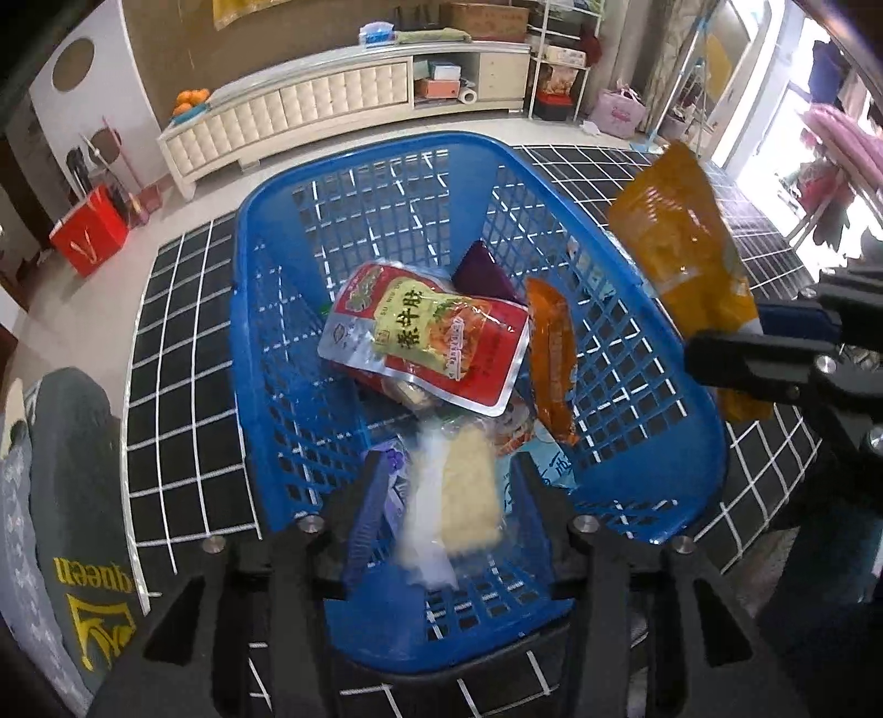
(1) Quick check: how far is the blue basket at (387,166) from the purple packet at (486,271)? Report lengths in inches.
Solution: About 4.0 in.
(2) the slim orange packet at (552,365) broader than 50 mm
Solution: No.
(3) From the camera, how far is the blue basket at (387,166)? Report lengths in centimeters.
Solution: About 18.7 cm.
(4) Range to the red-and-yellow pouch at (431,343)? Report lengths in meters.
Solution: About 0.196 m.
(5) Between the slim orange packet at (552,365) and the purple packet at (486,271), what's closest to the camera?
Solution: The slim orange packet.
